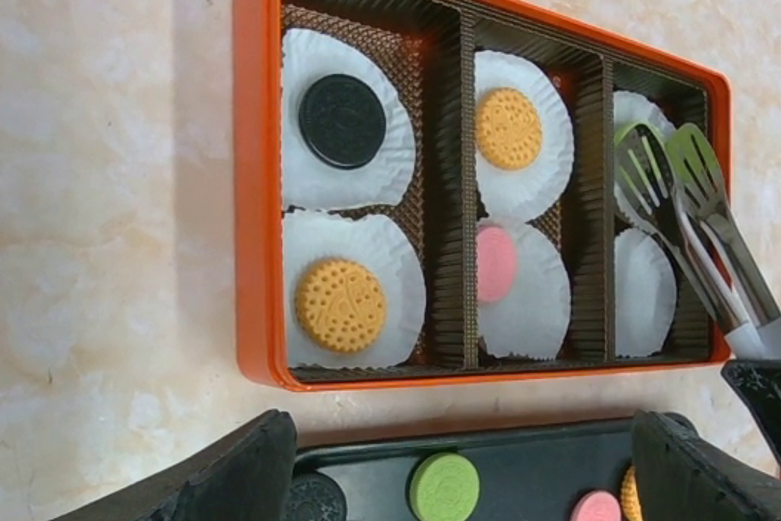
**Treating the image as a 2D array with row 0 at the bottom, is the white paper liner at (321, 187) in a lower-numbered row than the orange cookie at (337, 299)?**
no

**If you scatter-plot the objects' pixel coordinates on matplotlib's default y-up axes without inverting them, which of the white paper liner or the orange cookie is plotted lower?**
the white paper liner

